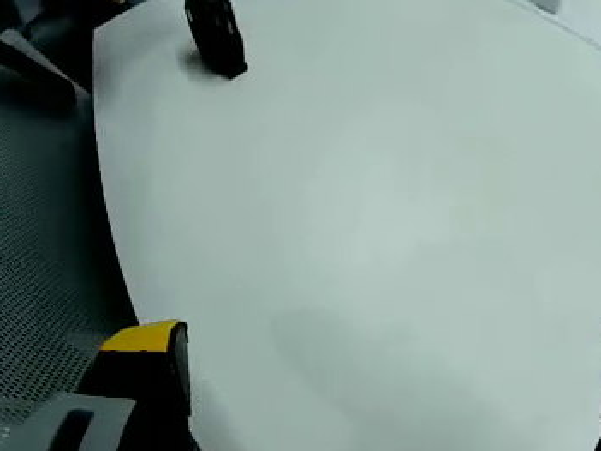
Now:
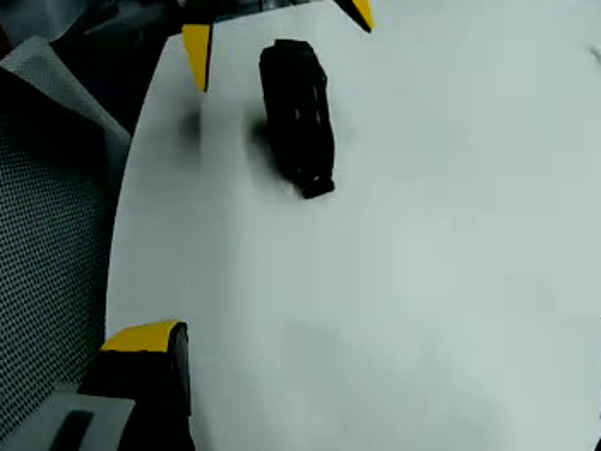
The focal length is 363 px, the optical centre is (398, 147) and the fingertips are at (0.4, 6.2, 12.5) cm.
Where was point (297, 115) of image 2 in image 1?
[216, 22]
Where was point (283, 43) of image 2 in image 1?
out of view
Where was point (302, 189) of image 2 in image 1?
[227, 75]
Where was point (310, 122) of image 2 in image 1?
[224, 28]
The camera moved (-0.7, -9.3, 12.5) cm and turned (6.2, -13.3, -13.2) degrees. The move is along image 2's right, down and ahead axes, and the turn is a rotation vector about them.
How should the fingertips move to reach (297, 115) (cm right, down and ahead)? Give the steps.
In image 1: (216, 22)
Lens distortion: too large to triangulate
Depth by eye ≈ 23.8 cm
Right of the camera ≈ -6.8 cm
Down from the camera ≈ -2.1 cm
Offset = (right, down, depth) - fingertips = (-6.8, -2.1, 23.8) - (0.4, 6.2, 12.5) = (-7.2, -8.3, 11.3) cm
Would the fingertips close on that exact spot? no
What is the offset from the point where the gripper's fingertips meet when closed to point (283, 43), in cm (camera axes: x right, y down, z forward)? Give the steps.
In image 1: out of view, so can't triangulate
Depth by eye ≈ 25.1 cm
Right of the camera ≈ -8.5 cm
Down from the camera ≈ -7.6 cm
Offset = (right, down, depth) - fingertips = (-8.5, -7.6, 25.1) - (0.4, 6.2, 12.5) = (-8.9, -13.8, 12.6) cm
Would the fingertips close on that exact spot? no
